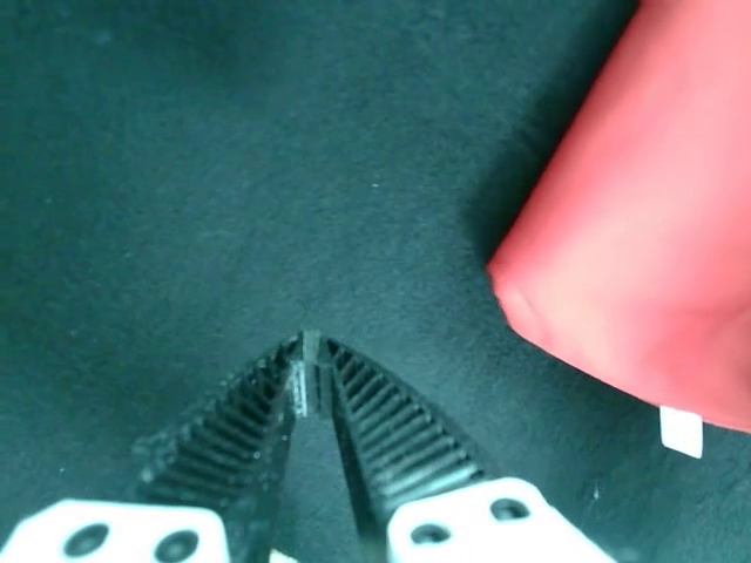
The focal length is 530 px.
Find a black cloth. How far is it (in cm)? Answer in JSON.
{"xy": [177, 177], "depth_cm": 19.3}
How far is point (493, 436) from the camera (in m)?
0.208
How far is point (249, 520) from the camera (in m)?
0.080
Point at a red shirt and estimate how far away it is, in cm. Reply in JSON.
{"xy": [657, 235], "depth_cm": 18.6}
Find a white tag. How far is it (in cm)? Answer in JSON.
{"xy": [682, 431], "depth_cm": 20.4}
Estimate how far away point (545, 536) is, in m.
0.073
